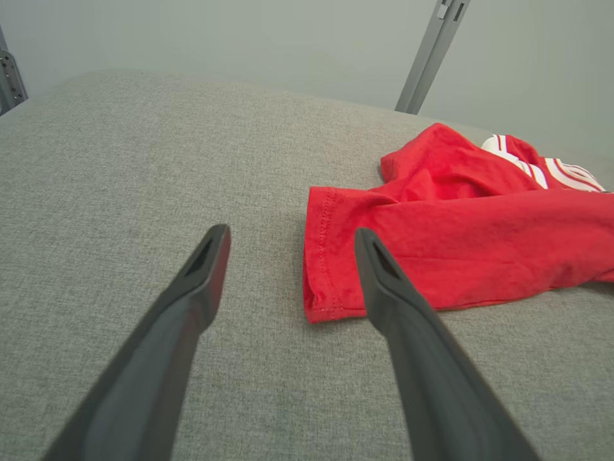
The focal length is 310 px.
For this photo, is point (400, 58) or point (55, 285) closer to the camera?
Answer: The nearer one is point (55, 285).
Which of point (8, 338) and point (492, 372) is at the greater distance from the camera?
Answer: Point (492, 372) is the more distant one.
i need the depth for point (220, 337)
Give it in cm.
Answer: Depth: 17.4cm.
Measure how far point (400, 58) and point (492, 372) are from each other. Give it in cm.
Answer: approx 70.4cm
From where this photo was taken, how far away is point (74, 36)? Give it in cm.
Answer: It's 62.9cm away.
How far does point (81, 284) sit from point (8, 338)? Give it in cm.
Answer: The distance is about 4.3cm.
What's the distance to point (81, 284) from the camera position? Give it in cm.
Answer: Depth: 17.3cm.
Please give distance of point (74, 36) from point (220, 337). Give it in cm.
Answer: It's about 82.7cm.
